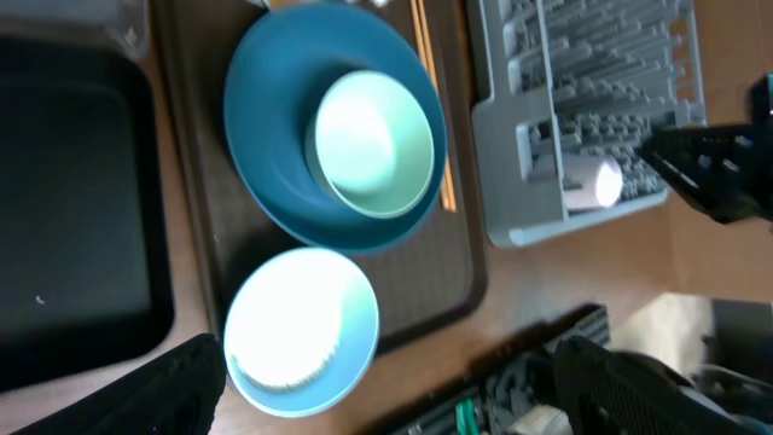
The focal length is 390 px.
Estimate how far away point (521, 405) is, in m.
0.460
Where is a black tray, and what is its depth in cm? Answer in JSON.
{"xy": [87, 308], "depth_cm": 24.6}
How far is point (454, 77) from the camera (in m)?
0.450
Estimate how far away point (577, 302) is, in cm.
58.9
